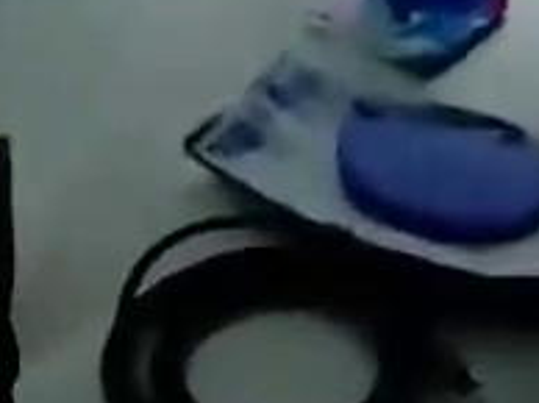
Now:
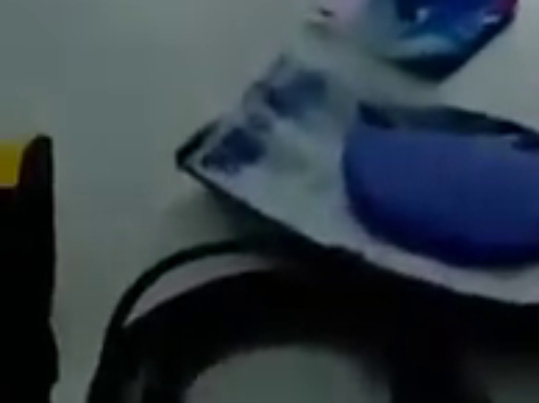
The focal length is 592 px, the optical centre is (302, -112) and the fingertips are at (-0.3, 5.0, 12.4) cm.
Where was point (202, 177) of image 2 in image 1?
[208, 162]
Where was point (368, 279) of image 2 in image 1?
[357, 253]
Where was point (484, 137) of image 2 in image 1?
[470, 130]
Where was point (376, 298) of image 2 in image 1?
[365, 271]
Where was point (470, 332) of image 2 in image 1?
[447, 301]
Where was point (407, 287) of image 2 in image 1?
[392, 261]
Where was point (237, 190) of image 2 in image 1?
[240, 173]
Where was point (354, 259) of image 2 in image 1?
[344, 236]
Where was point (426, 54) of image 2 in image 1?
[417, 54]
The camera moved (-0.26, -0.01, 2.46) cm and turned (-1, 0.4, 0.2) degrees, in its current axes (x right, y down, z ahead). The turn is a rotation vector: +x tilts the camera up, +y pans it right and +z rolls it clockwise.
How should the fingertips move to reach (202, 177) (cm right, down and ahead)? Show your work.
Same point in image 1: (208, 162)
Lens distortion: too large to triangulate
Depth by eye ≈ 21.2 cm
Right of the camera ≈ -3.9 cm
Down from the camera ≈ 11.4 cm
Offset = (right, down, depth) - fingertips = (-3.9, 11.4, 21.2) - (-0.3, 5.0, 12.4) = (-3.6, 6.4, 8.8) cm
Between the fingers? no
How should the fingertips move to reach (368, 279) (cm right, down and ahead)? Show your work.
Same point in image 1: (357, 253)
Lens distortion: too large to triangulate
Depth by eye ≈ 17.9 cm
Right of the camera ≈ 2.4 cm
Down from the camera ≈ 14.1 cm
Offset = (right, down, depth) - fingertips = (2.4, 14.1, 17.9) - (-0.3, 5.0, 12.4) = (2.7, 9.1, 5.5) cm
Between the fingers? no
